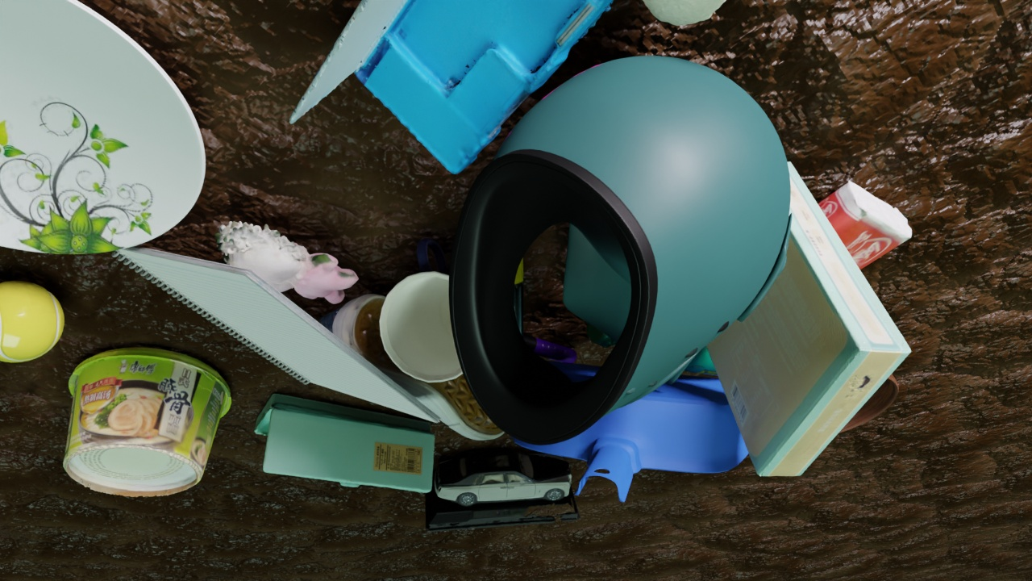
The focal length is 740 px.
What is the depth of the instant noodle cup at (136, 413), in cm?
70.9
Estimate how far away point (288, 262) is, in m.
0.562
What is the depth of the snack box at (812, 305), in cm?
54.7
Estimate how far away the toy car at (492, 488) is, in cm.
92.5
